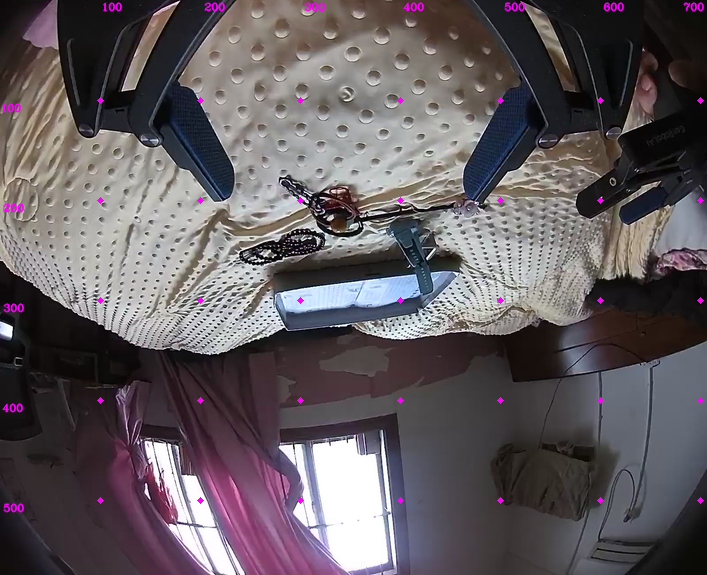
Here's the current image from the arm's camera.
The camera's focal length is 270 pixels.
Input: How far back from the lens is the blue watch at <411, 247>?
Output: 350 mm
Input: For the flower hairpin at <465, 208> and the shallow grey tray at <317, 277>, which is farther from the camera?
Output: The shallow grey tray
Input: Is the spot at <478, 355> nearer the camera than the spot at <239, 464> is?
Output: No
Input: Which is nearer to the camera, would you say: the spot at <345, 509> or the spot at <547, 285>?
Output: The spot at <547, 285>
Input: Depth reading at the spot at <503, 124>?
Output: 68 mm
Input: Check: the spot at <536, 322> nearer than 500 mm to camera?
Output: No
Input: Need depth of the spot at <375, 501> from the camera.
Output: 1236 mm
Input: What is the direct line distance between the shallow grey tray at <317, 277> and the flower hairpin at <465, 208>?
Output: 253 mm
